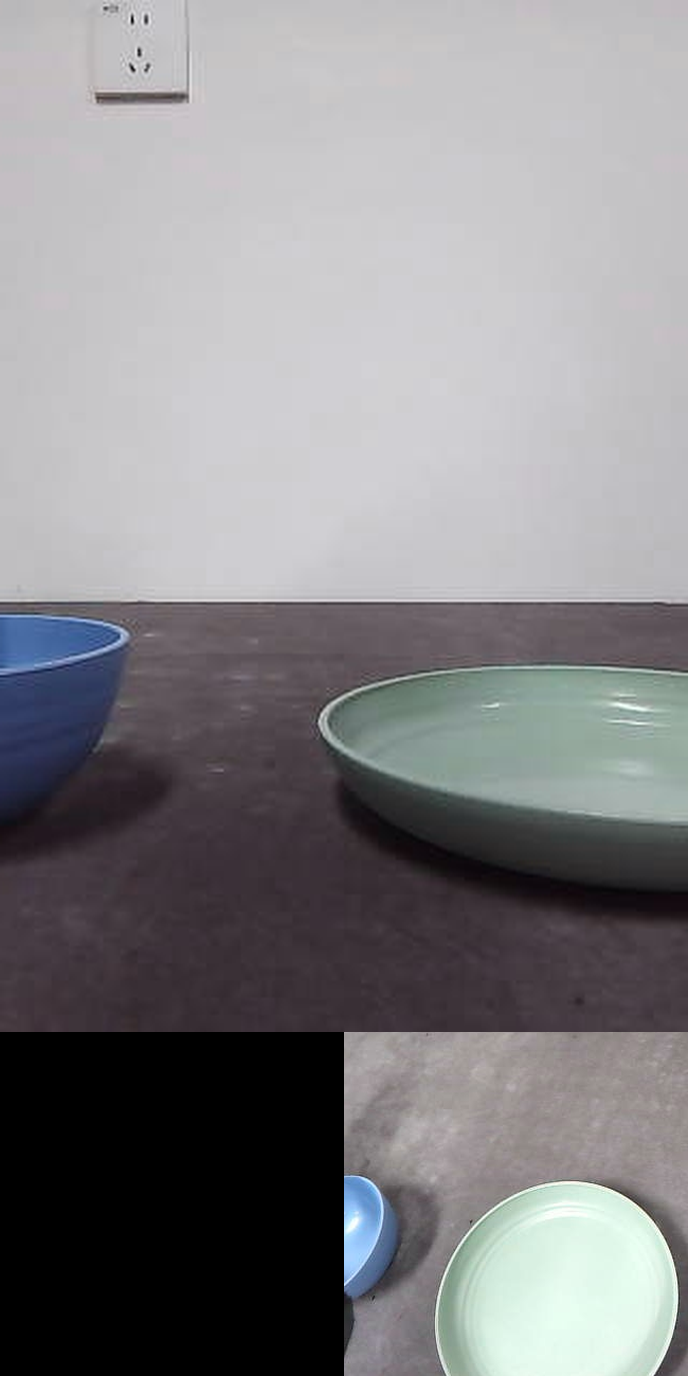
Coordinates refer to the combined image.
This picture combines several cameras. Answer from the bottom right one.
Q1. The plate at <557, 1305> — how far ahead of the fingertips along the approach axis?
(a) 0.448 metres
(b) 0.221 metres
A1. b

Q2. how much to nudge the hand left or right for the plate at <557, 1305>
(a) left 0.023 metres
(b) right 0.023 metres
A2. b

